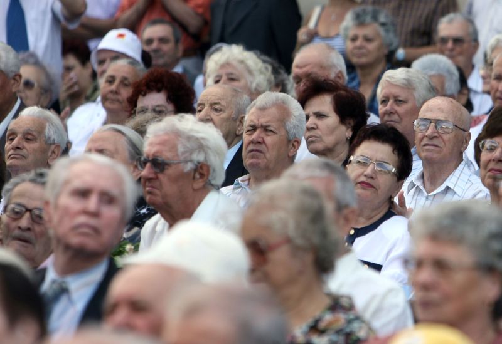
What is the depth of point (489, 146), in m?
13.125
